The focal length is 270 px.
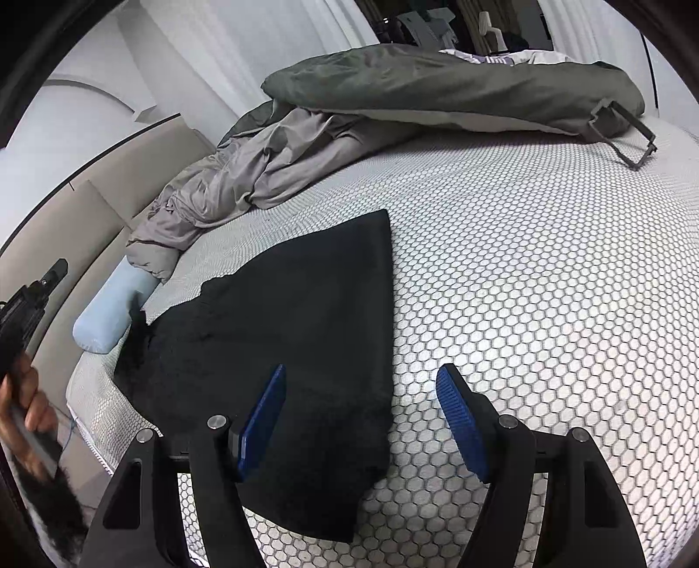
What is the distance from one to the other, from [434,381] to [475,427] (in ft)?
0.389

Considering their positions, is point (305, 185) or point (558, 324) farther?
point (305, 185)

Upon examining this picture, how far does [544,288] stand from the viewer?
19.7cm

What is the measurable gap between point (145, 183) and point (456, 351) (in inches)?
73.62

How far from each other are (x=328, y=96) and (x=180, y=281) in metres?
0.637

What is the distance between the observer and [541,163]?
0.351 metres

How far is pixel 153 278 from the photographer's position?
77.6 centimetres

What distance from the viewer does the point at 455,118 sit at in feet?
1.472

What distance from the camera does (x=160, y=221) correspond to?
0.775 m

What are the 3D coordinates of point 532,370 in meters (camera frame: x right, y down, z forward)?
(0.126, 0.056, 0.156)

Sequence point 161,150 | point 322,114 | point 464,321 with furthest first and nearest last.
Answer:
point 161,150
point 322,114
point 464,321

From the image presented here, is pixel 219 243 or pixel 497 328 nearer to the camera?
pixel 497 328

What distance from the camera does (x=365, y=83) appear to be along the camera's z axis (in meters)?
0.483

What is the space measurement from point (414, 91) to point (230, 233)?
62.2 centimetres

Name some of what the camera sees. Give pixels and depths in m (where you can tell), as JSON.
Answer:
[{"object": "pale blue bolster pillow", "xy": [109, 314]}, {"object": "bare honeycomb-patterned mattress", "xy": [546, 284], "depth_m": 0.198}, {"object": "black pants", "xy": [297, 349]}]

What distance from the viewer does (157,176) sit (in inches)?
49.76

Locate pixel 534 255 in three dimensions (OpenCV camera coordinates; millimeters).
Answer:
(180, -38, 228)

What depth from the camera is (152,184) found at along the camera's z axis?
4.007 ft
